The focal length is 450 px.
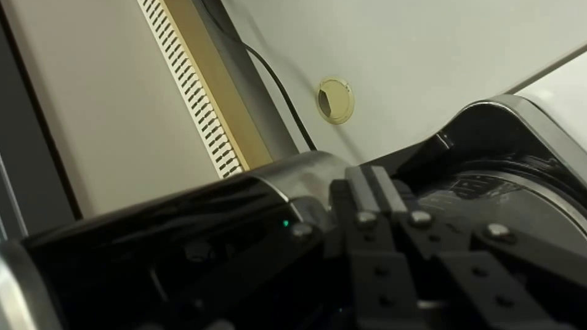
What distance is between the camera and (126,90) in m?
0.625

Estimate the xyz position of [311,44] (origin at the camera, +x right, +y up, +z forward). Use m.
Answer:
(0.025, 0.173, 0.644)

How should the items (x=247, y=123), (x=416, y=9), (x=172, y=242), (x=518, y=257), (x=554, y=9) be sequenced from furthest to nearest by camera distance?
(x=247, y=123) > (x=416, y=9) > (x=554, y=9) > (x=172, y=242) > (x=518, y=257)

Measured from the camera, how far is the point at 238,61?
0.720 m

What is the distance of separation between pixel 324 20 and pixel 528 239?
54.5 centimetres

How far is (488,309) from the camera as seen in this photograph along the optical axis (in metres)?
0.088

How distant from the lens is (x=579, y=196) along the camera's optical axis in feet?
0.965

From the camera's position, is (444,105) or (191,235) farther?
(444,105)

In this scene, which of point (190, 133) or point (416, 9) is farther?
point (190, 133)

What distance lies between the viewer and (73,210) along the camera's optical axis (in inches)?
20.98

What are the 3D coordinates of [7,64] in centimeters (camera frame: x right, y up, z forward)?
(-35.8, 12.6, 55.5)

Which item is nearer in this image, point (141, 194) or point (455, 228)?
point (455, 228)

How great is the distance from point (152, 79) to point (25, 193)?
9.22 inches

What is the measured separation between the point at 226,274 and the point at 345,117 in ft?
1.760

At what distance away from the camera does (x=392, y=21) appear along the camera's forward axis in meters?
0.546

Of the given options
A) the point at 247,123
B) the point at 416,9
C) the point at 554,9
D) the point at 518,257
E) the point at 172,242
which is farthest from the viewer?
the point at 247,123

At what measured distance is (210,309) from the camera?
0.092 m

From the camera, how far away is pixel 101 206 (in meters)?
0.552

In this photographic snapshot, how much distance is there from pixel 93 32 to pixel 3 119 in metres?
0.184

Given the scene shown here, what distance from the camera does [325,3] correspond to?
2.009 ft

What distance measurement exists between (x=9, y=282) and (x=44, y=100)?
521mm

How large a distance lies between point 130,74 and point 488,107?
1.622ft

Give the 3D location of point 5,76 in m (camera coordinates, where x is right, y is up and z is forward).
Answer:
(-0.356, 0.110, 0.548)
